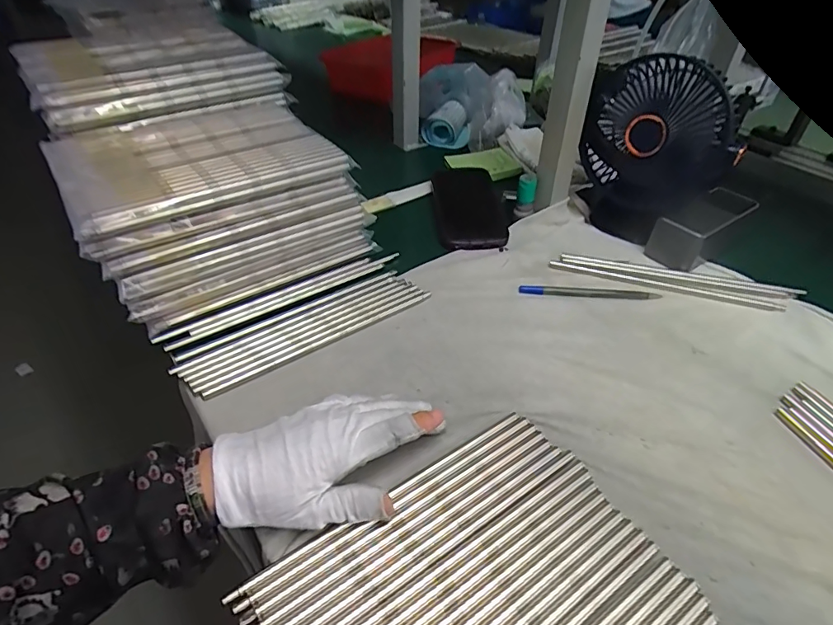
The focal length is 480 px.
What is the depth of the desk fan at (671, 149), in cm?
52.9
